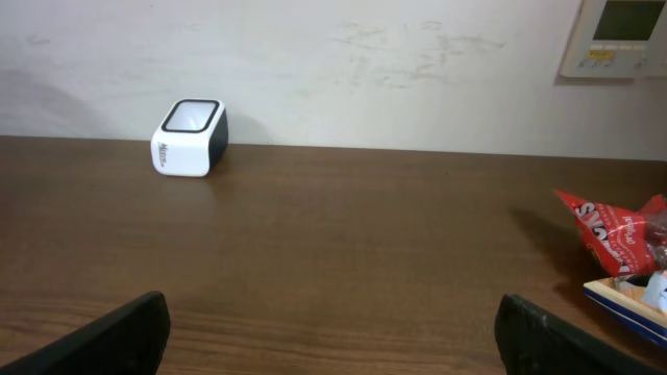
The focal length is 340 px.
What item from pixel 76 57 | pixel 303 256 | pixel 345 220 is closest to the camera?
pixel 303 256

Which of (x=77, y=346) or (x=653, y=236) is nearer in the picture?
(x=77, y=346)

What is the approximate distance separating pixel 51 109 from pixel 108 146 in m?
0.135

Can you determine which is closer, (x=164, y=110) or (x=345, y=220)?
(x=345, y=220)

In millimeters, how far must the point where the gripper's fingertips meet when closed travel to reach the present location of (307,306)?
230

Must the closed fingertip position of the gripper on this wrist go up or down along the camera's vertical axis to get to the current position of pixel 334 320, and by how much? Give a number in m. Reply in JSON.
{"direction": "down", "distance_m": 0.083}

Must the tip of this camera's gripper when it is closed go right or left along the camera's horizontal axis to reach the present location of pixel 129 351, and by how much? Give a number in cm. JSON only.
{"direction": "left", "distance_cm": 4.7}

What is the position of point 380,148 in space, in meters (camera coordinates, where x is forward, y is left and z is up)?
(0.633, -0.094, 0.071)

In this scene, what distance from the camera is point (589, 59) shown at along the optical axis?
541 mm

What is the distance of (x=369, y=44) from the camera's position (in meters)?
0.549

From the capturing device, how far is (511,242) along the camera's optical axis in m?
0.397

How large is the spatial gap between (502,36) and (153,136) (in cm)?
56.4

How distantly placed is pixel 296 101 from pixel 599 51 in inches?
19.63

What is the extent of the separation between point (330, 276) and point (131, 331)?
277 millimetres

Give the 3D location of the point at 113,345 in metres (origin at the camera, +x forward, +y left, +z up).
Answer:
(0.072, 0.047, -0.034)

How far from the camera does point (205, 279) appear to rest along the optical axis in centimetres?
33.8

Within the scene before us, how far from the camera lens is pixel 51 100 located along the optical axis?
2.062 ft

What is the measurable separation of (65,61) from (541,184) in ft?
2.728

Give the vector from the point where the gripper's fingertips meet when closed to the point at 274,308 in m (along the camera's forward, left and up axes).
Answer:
(0.213, 0.051, -0.077)

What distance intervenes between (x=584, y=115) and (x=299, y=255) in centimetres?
55.4

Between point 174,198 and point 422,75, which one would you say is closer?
point 174,198

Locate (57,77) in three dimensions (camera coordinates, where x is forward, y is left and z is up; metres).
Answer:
(0.607, 0.495, 0.197)

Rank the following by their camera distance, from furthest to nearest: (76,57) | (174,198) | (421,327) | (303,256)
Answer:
(76,57), (174,198), (303,256), (421,327)

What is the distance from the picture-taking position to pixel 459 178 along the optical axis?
538 mm

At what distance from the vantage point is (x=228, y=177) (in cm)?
53.0

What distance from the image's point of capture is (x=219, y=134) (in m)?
0.560

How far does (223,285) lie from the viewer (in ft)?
1.088
